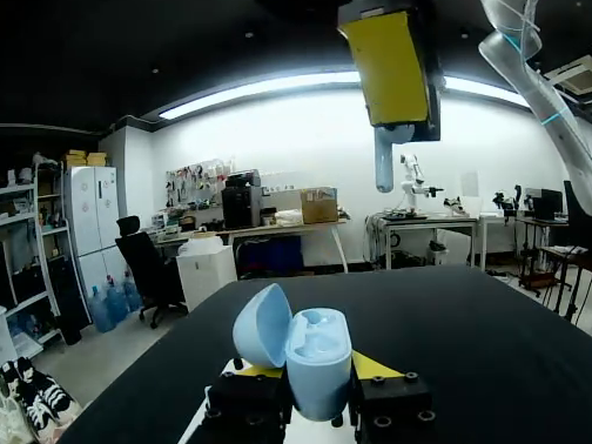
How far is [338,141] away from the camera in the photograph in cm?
299.2

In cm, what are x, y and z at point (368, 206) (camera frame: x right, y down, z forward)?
(88.3, -20.9, 297.3)

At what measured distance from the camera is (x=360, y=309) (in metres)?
0.406

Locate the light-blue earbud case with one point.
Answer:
[310, 355]

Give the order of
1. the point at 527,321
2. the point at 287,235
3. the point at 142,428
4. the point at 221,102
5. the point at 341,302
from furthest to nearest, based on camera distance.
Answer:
1. the point at 221,102
2. the point at 287,235
3. the point at 341,302
4. the point at 527,321
5. the point at 142,428

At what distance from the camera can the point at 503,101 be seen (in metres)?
2.479

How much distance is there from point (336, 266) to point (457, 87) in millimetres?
2942

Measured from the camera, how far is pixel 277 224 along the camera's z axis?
2638 mm

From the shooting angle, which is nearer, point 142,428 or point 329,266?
point 142,428

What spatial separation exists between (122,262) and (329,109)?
3388mm

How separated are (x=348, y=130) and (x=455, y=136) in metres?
1.446

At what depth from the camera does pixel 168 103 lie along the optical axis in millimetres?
2996

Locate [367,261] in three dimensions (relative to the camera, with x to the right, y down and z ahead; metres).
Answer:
(0.904, 0.493, 3.041)

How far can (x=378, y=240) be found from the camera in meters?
2.555

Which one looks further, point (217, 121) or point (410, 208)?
point (217, 121)

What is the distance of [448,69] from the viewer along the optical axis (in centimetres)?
224.0

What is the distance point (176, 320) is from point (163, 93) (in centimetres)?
292.0

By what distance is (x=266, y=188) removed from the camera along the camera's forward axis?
3.152 meters
